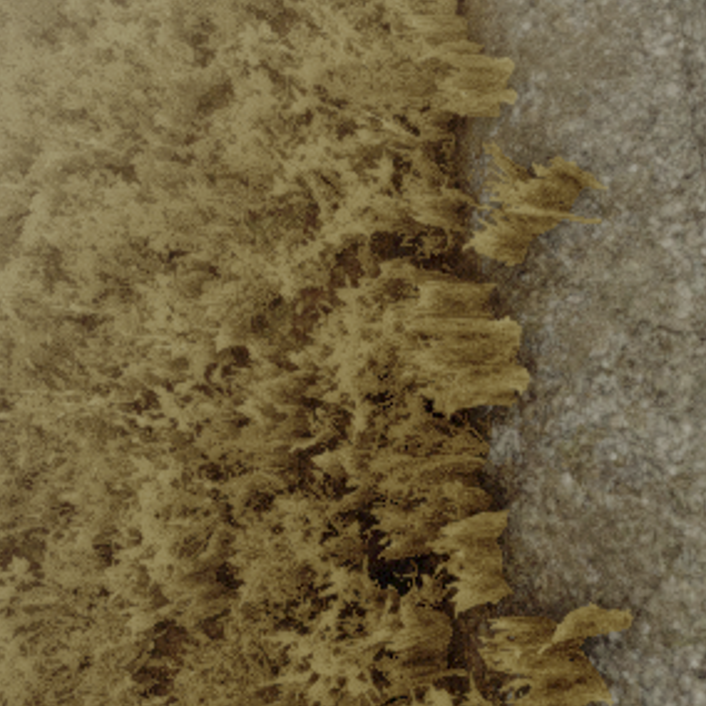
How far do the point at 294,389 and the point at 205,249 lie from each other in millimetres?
1237

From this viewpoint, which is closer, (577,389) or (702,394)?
(702,394)

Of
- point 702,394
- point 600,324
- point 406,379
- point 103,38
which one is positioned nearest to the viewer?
point 702,394

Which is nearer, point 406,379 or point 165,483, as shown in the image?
point 406,379

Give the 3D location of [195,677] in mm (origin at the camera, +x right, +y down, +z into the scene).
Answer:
(-751, 1607, 4591)

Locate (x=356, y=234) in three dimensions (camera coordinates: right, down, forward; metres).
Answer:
(0.05, -0.71, 4.58)

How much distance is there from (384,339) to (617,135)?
1.61 m

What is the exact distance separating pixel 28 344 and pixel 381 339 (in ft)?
8.75

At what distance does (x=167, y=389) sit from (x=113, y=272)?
2.85 feet

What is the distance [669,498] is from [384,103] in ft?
8.91

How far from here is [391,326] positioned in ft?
14.0

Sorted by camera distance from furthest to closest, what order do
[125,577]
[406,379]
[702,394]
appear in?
[125,577] > [406,379] > [702,394]

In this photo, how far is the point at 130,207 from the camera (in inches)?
212

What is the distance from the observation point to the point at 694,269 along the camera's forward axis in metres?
3.35

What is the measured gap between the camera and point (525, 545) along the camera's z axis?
3752mm

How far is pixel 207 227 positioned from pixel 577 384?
114 inches

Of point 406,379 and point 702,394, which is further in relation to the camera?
point 406,379

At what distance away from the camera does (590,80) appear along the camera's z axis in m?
3.77

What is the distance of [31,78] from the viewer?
671 cm

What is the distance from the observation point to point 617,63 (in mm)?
3694

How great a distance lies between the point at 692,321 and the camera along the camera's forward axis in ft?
10.9

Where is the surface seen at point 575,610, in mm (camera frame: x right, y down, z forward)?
(882, 968, 3169)

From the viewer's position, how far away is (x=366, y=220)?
178 inches
